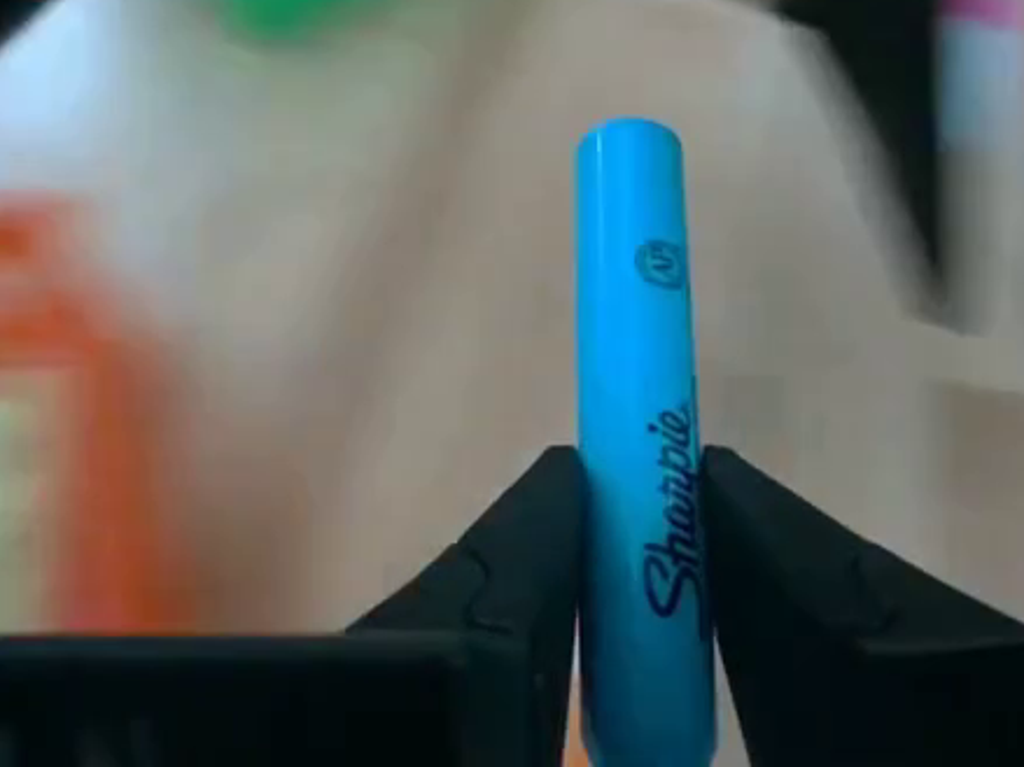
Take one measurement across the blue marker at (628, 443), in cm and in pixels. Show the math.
Real size ~ 1.5 cm
Edge pixels: (579, 445), (698, 441)
Apparent size = sqrt((698 - 579)**2 + (445 - 441)**2) = 119 px
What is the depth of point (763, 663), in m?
0.078
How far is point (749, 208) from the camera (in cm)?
22.4
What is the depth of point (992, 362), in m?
0.190
